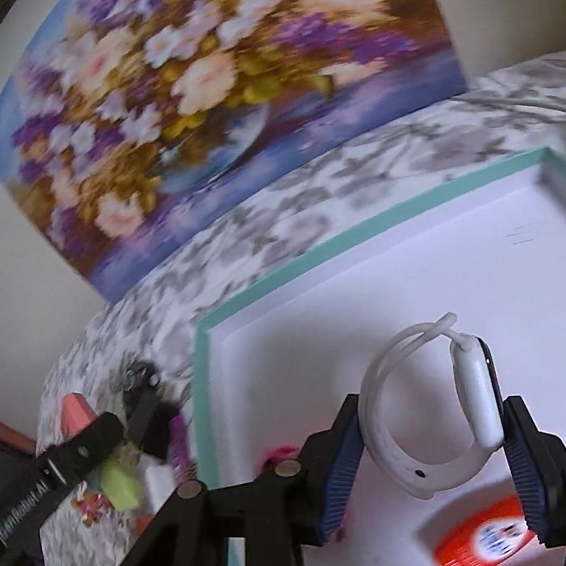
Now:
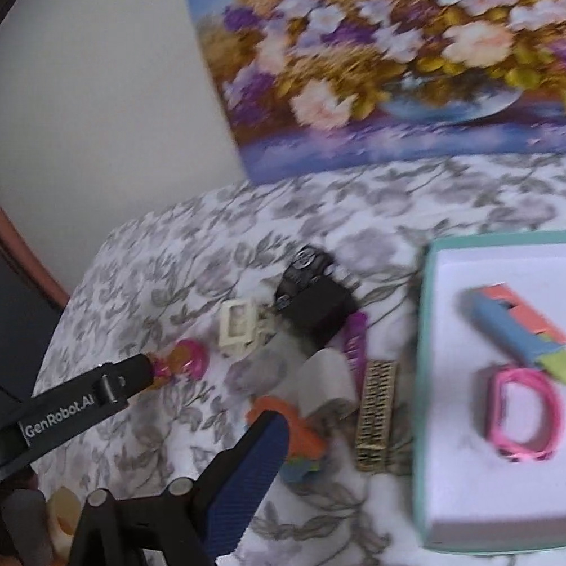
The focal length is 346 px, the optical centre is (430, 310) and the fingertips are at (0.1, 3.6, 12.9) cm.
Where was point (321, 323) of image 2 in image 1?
[146, 439]
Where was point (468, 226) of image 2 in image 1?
[243, 283]
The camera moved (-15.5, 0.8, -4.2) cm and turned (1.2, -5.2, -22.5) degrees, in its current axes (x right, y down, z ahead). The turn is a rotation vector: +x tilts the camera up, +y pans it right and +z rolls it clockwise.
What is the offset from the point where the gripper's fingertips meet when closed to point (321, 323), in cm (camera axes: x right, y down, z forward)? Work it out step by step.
Same point in image 1: (146, 439)
Lens distortion: too large to triangulate
Depth by eye ≈ 26.5 cm
Right of the camera ≈ -8.7 cm
Down from the camera ≈ 1.0 cm
From the fingertips = (right, down, depth) - fingertips = (-8.7, 1.0, 26.5) - (0.1, 3.6, 12.9) = (-8.8, -2.6, 13.6) cm
Is that point where the fingertips would close? no
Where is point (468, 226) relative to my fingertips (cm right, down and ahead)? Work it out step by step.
Same point in image 1: (243, 283)
Lens distortion: too large to triangulate
Depth by eye ≈ 32.1 cm
Right of the camera ≈ 3.6 cm
Down from the camera ≈ -8.1 cm
From the fingertips = (right, down, depth) - fingertips = (3.6, -8.1, 32.1) - (0.1, 3.6, 12.9) = (3.5, -11.7, 19.2) cm
Is that point where the fingertips would close? no
